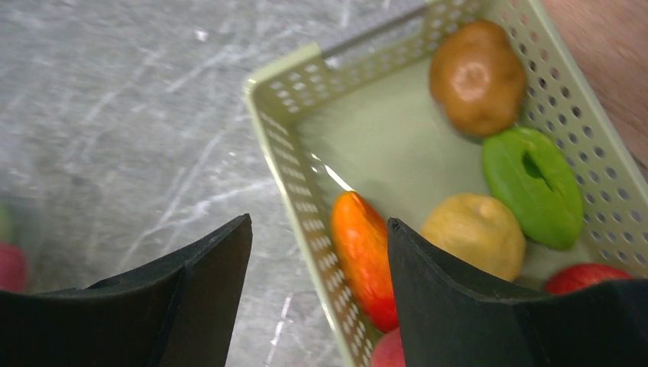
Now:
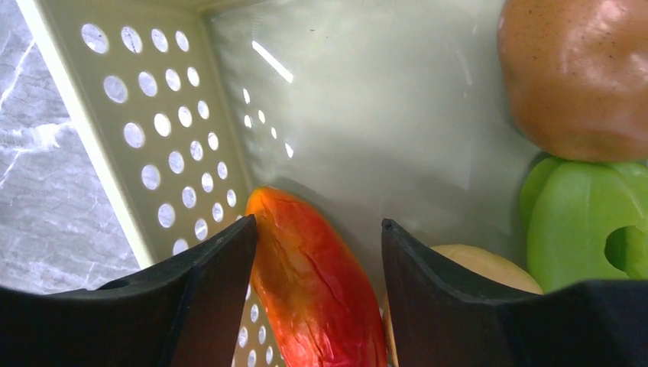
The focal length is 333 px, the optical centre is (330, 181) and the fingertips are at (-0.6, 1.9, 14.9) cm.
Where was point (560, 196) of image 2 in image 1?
[491, 153]
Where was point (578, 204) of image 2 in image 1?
[501, 154]
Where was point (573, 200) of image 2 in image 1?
[498, 154]
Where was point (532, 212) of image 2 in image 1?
[485, 171]
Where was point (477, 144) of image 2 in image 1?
[444, 146]
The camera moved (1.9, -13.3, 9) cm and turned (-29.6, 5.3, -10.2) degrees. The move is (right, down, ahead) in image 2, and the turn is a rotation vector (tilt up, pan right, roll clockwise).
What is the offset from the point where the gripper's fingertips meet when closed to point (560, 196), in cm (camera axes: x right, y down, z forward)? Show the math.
Same point in image 1: (491, 153)
Lens distortion: small
With the camera's turn undone = (491, 153) rotated by (29.6, -5.3, 10.2) degrees = (497, -6)
Shift in y = -6 - 196 = -202 px
Pixels from centre = -6 - 181 = -187 px
Depth = (focal length · move down - pixels from centre · move ahead) / shift = (333 · (-13.3) - (-187) · 9) / (-202) = (-4428.9 - (-1683)) / (-202) = -2745.9 / (-202) = 13.6 cm
Right of the camera = (x - centre x) · depth / focal length = (560 - 330) · 13.6 / 333 = 9.4 cm
Down from the camera = (y - centre y) · depth / focal length = (196 - 181) · 13.6 / 333 = 0.6 cm
From the fingertips = (right, down, depth) - fingertips = (9.4, 0.6, 13.6) - (-0.6, 1.9, 14.9) = (10.0, -1.3, -1.3) cm
Between the fingers? no
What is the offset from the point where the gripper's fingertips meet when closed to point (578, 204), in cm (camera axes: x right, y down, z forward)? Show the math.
Same point in image 1: (501, 154)
Lens distortion: small
With the camera's turn undone = (501, 154) rotated by (29.6, -5.3, 10.2) degrees = (507, -2)
Shift in y = -2 - 204 = -206 px
Pixels from centre = -2 - 181 = -183 px
Depth = (focal length · move down - pixels from centre · move ahead) / shift = (333 · (-13.3) - (-183) · 9) / (-206) = (-4428.9 - (-1647)) / (-206) = -2781.9 / (-206) = 13.5 cm
Right of the camera = (x - centre x) · depth / focal length = (578 - 330) · 13.5 / 333 = 10.1 cm
Down from the camera = (y - centre y) · depth / focal length = (204 - 181) · 13.5 / 333 = 0.9 cm
From the fingertips = (right, down, depth) - fingertips = (10.1, 0.9, 13.5) - (-0.6, 1.9, 14.9) = (10.7, -1.0, -1.4) cm
Between the fingers? no
